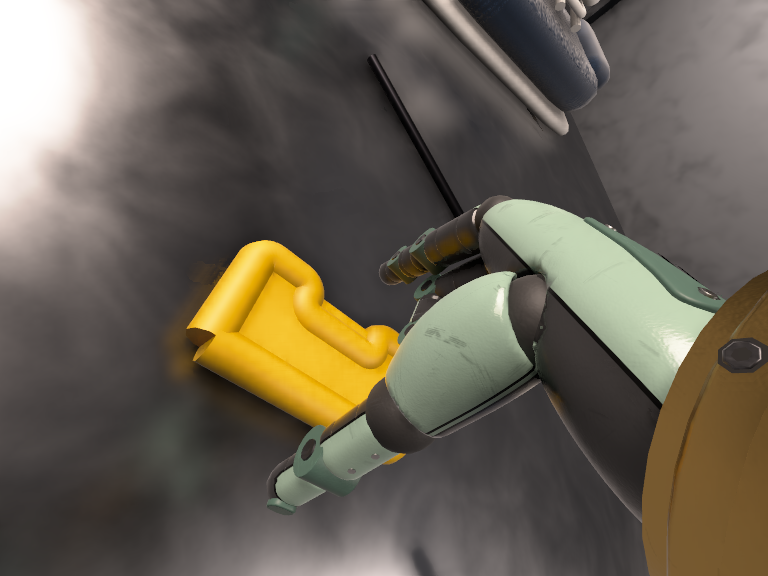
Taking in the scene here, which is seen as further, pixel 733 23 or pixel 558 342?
pixel 733 23

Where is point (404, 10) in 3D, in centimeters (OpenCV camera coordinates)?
(2.0, -26.9, 39.0)

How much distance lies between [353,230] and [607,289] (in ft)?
0.564

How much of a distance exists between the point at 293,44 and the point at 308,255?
0.147 meters

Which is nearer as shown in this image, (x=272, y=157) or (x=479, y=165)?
(x=272, y=157)

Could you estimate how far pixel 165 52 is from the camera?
0.599 feet

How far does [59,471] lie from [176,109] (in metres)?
0.144

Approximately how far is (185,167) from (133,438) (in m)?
0.107

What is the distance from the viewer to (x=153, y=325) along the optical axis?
0.138 metres

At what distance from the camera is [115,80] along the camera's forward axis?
0.529ft

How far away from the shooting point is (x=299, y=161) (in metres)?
0.216

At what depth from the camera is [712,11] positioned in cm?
87.3

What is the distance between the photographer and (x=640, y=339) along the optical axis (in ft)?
0.184

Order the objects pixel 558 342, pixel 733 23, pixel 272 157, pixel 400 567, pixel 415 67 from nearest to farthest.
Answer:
1. pixel 558 342
2. pixel 400 567
3. pixel 272 157
4. pixel 415 67
5. pixel 733 23

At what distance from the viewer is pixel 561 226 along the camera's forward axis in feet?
0.280

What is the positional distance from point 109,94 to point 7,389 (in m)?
0.114

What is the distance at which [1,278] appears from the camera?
0.116 metres

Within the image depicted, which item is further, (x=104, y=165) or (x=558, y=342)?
(x=104, y=165)

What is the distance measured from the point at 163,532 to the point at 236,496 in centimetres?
2.3

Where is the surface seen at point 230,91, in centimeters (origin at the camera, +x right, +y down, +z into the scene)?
(-7.7, -9.8, 20.1)

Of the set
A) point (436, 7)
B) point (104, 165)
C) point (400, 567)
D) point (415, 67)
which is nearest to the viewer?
point (104, 165)

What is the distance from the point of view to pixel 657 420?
5.1 cm

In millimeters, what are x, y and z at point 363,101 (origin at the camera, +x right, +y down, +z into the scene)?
(-14, -130, 281)
